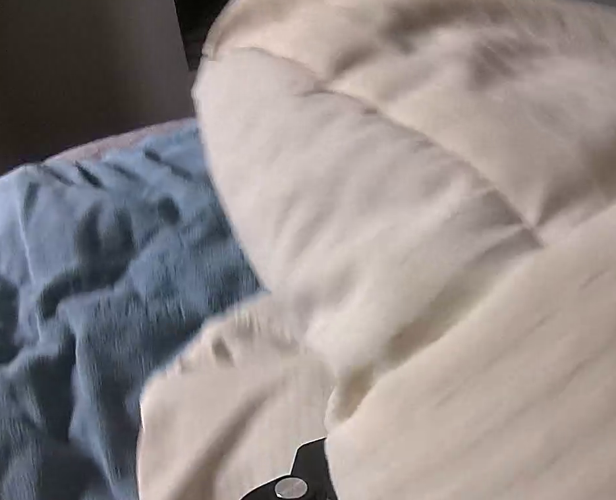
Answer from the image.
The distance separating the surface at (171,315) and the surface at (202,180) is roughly 19.0 centimeters.
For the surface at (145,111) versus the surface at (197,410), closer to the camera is the surface at (197,410).
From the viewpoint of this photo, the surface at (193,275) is 33.1 centimeters away.
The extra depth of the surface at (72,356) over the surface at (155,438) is 9.8 centimeters.
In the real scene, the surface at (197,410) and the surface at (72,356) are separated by 16.0 centimeters, point to point.
